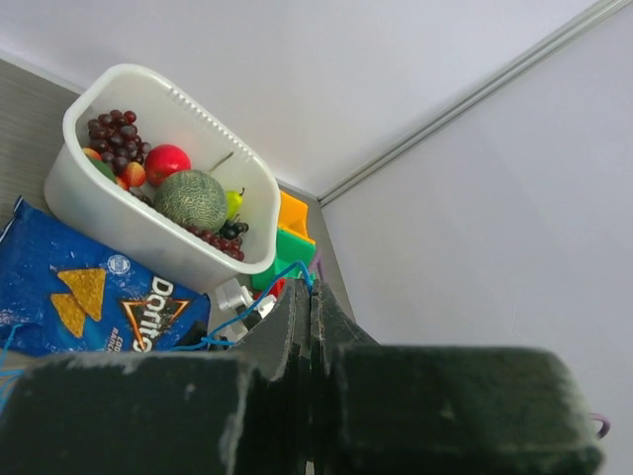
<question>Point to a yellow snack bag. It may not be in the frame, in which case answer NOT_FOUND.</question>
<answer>NOT_FOUND</answer>
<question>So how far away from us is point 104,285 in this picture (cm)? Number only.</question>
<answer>52.5</answer>
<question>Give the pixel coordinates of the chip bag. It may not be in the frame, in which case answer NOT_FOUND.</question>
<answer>89,298</answer>
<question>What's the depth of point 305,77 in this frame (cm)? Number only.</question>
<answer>82.7</answer>
